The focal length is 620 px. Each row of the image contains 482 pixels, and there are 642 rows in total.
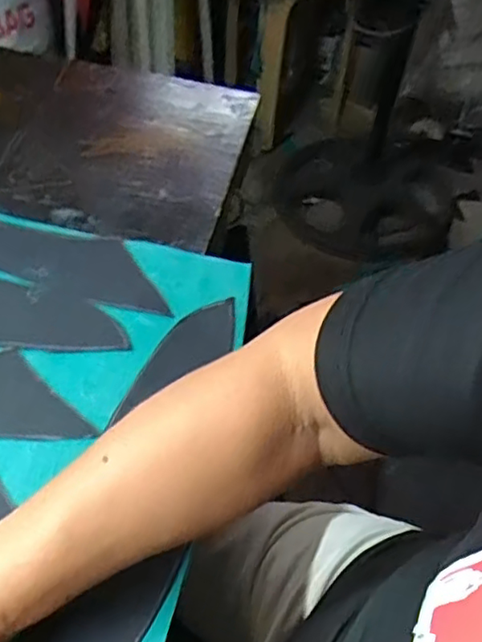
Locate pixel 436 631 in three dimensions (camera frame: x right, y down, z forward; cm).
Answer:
(7.3, 11.7, 21.4)

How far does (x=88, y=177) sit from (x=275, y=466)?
1.244ft

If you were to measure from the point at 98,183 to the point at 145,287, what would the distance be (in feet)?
0.462

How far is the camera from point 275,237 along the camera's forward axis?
1.673 meters

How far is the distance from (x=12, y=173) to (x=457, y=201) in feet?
4.515

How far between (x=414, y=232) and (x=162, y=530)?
151.0 centimetres

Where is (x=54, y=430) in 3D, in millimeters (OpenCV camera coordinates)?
(-126, 76, 402)

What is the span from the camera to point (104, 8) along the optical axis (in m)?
1.970

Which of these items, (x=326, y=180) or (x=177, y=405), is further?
(x=326, y=180)

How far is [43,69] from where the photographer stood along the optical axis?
721 millimetres

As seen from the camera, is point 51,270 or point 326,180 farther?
point 326,180

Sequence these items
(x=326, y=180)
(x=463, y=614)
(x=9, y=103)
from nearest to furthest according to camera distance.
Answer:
(x=463, y=614) < (x=9, y=103) < (x=326, y=180)

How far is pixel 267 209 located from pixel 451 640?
151.5 centimetres

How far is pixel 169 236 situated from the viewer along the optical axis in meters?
0.542

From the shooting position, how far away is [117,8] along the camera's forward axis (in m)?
2.002

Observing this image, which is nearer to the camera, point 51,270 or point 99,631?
point 99,631

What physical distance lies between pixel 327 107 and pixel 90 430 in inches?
73.32

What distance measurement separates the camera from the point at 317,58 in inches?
74.62

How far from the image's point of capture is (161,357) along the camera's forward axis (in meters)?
0.446

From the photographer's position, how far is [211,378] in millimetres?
308

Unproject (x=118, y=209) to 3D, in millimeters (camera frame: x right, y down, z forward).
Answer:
(-108, -90, 561)

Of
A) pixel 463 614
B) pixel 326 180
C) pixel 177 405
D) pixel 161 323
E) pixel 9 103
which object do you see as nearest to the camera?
pixel 463 614

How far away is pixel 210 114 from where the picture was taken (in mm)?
671
